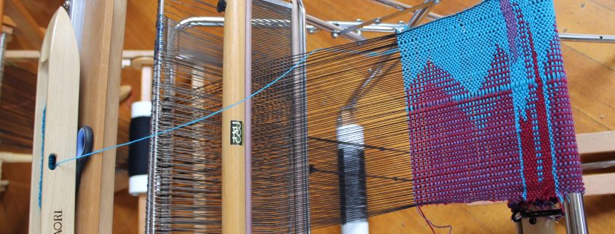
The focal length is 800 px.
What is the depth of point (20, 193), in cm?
118.0
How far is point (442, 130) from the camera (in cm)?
68.6
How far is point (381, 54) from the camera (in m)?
0.742
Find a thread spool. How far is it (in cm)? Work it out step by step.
Location: (139, 147)
Endpoints: (136, 195), (142, 100)
Span in the image = sqrt((142 - 136)^2 + (195 - 100)^2) = 95 px
Physical span: about 12.0 cm
Distance from the camera = focal length * physical span / span in the image = 800 * 12.0 / 95 = 101.1 cm
